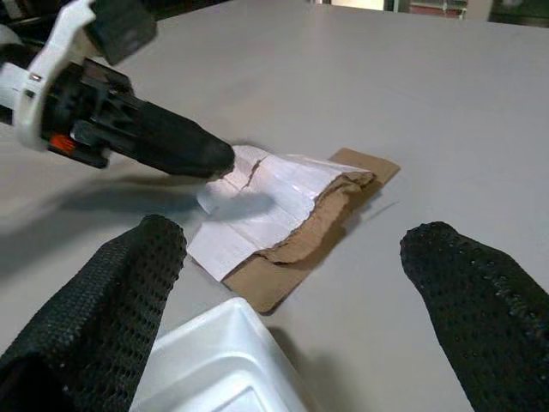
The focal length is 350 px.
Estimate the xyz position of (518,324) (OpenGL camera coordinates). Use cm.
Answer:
(4.3, -2.1, -6.0)

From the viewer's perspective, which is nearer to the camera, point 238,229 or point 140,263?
point 140,263

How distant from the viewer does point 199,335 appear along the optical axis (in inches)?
6.71

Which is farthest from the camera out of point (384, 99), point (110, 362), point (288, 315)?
point (384, 99)

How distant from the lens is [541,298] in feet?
0.204

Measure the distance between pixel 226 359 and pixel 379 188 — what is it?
6.62 inches

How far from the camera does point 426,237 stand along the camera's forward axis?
92 millimetres

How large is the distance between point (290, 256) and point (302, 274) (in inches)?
0.56

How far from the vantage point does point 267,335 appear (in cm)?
16.4

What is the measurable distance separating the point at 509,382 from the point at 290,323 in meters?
0.136

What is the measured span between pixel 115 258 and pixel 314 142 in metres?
0.277

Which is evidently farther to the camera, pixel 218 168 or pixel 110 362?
pixel 218 168

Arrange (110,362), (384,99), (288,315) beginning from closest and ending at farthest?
(110,362) → (288,315) → (384,99)

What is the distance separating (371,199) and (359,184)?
0.57 inches

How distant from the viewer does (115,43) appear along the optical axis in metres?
0.225

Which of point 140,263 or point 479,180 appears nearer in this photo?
point 140,263

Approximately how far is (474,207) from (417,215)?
0.039 metres

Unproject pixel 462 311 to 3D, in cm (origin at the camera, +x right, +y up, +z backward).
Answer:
(4.2, -2.4, -7.5)

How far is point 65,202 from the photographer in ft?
1.003

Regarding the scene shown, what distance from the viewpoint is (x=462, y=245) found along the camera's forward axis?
80 millimetres

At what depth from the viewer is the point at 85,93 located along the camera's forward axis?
214 millimetres

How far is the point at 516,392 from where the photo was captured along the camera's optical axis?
0.060m

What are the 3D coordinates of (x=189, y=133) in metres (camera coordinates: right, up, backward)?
(-0.054, 0.046, -0.227)
